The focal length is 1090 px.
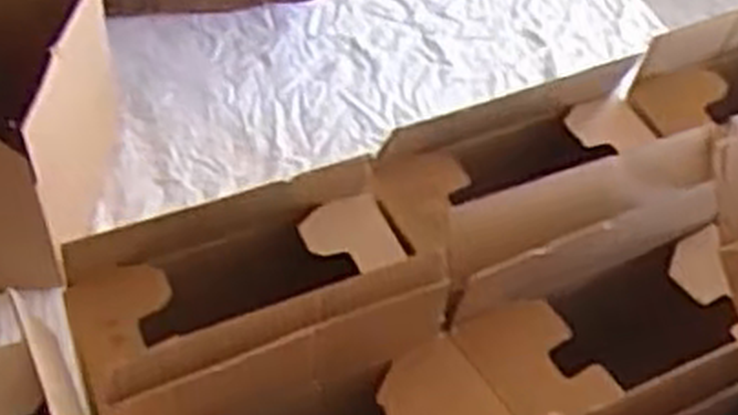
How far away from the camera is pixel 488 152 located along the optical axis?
0.888m

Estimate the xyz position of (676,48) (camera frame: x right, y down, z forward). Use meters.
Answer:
(0.254, -0.131, 0.899)

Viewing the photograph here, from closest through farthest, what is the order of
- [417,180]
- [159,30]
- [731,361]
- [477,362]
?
[731,361], [477,362], [417,180], [159,30]

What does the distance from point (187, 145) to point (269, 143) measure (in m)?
0.081

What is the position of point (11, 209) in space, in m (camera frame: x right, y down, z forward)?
(-0.286, 0.001, 0.870)

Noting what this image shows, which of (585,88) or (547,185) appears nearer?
(547,185)

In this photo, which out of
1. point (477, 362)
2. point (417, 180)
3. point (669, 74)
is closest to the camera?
point (477, 362)

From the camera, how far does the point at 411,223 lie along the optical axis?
82.1 cm

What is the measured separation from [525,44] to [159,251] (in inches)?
23.55

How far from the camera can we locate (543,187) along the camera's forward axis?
2.489 feet

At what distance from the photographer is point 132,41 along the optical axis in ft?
3.950

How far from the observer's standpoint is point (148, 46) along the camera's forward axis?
1.202 m

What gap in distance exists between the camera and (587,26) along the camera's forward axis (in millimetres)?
1249

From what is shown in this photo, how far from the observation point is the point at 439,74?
1.182 m

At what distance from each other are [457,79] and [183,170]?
31.5cm

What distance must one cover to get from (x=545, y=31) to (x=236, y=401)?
71.5cm

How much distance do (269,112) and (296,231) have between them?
34.2cm

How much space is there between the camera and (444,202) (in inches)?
32.29

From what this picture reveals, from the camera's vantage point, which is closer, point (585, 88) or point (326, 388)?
point (326, 388)

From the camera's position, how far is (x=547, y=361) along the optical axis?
71.9cm

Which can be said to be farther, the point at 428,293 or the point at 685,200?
the point at 685,200

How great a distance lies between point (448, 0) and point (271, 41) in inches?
8.74

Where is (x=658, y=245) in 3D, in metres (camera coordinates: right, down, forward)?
(0.212, 0.028, 0.805)
